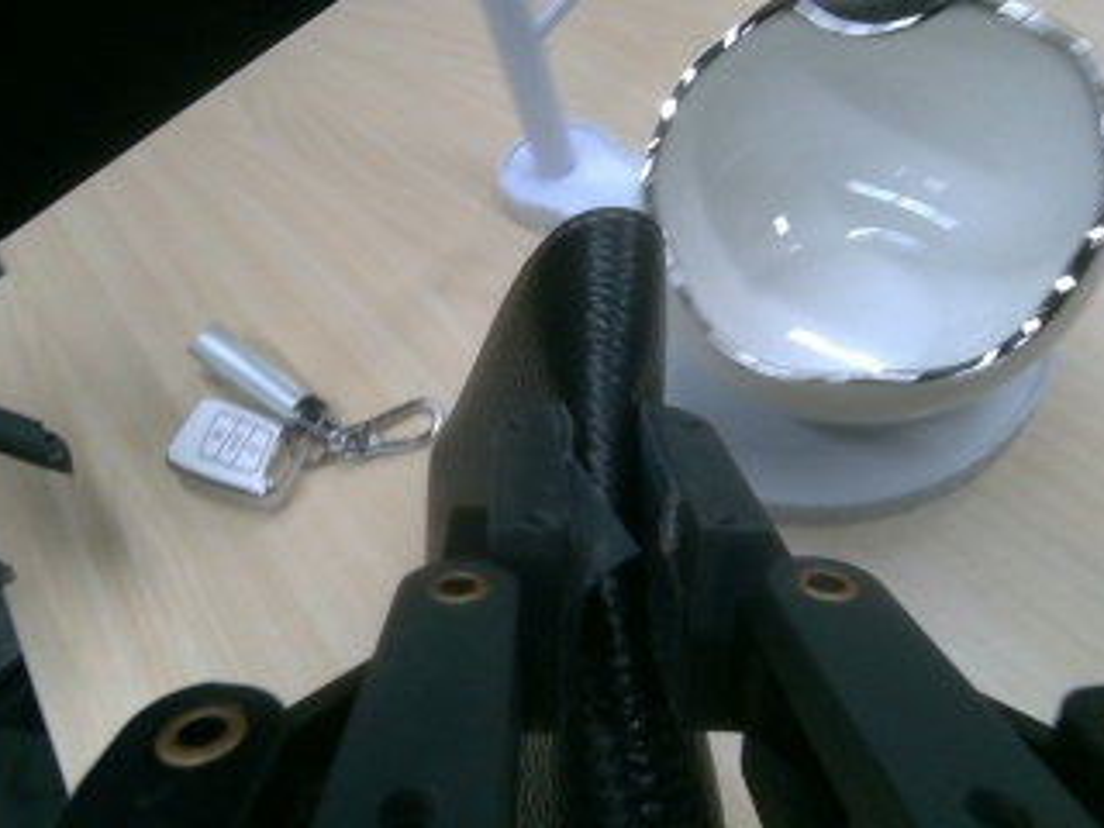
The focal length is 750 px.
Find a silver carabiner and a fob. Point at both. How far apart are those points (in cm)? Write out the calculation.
Silver carabiner: pixel (363, 439), depth ≈ 32.4 cm
Fob: pixel (236, 453), depth ≈ 32.0 cm
Gap in the image plane ≈ 5.4 cm
Depth gap = 32.4 - 32.0 = 0.4 cm
Straight-line distance = √(gap in the image plane² + depth gap²) = √(5.4² + 0.4²) = 5.4 cm
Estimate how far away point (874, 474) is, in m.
0.25
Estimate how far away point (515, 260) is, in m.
0.36
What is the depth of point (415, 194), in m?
0.40
